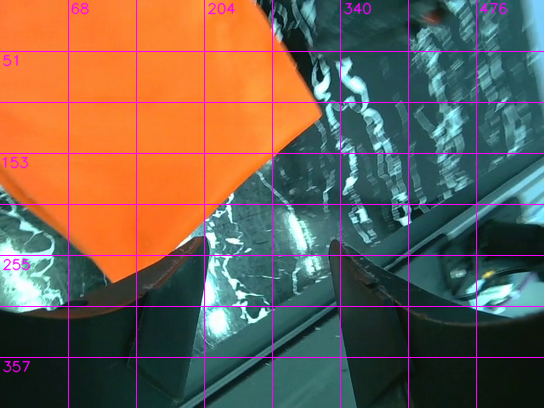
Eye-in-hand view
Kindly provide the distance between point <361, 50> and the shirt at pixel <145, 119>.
about 20.6 centimeters
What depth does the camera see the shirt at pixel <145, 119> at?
about 22.9 centimeters
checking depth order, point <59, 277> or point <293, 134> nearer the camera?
point <59, 277>
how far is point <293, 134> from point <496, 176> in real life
about 37.4 centimeters
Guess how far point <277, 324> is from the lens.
about 31.7 centimeters
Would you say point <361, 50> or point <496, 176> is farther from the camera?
point <496, 176>
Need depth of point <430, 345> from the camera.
about 5.9 centimeters
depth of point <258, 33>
about 27.7 centimeters
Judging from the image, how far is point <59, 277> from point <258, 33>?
about 24.4 centimeters
